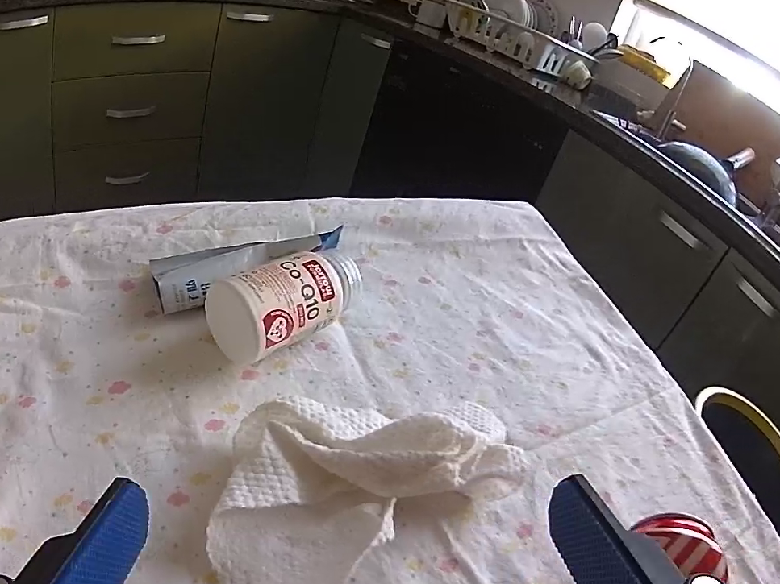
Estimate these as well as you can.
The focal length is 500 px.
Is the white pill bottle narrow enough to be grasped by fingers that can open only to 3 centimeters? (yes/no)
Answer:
no
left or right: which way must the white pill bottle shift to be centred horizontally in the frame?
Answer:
right
